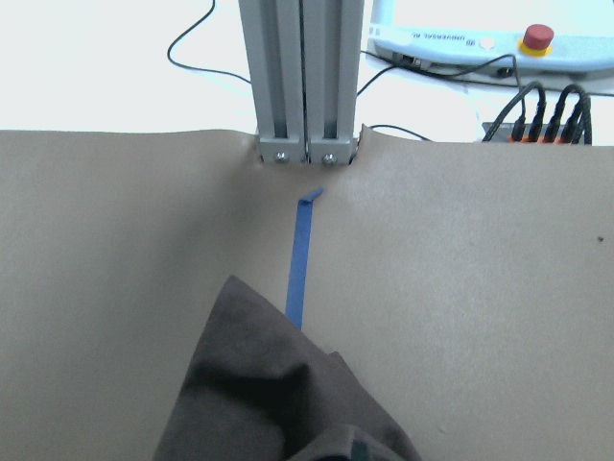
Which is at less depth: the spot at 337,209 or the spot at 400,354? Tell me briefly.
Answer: Pretty sure it's the spot at 400,354.
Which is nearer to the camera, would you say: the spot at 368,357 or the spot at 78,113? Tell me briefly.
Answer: The spot at 368,357 is closer to the camera.
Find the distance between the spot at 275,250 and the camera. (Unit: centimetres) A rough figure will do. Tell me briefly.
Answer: 29 centimeters, roughly.
